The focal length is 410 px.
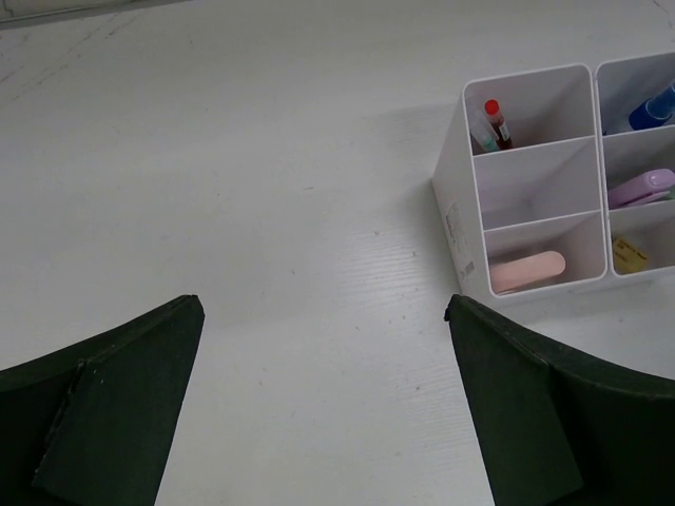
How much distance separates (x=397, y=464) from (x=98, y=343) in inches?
12.03

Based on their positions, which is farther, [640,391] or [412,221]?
[412,221]

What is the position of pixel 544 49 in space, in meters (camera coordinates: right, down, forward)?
(0.229, -0.236, 0.459)

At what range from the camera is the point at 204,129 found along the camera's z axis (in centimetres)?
43.8

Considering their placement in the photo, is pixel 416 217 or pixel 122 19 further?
pixel 122 19

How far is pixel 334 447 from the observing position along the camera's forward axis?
0.35 metres

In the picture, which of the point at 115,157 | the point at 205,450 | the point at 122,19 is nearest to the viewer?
the point at 205,450

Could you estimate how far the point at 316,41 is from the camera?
0.47 meters

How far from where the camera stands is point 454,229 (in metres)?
0.37

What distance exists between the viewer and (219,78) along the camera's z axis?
457 millimetres

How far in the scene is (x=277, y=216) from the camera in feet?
1.34

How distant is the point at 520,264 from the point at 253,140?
0.29m

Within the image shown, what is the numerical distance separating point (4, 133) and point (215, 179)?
9.61 inches

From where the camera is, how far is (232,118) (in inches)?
17.37

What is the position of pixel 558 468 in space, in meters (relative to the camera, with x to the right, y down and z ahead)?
(0.041, 0.039, 0.077)

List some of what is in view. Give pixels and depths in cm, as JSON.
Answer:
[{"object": "tray", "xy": [456, 211], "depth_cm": 35.0}, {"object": "pale pink block", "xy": [526, 272], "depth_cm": 34.4}, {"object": "pink highlighter", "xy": [640, 188], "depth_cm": 28.7}]

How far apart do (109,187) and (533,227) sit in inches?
15.83

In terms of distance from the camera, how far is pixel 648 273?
319 mm
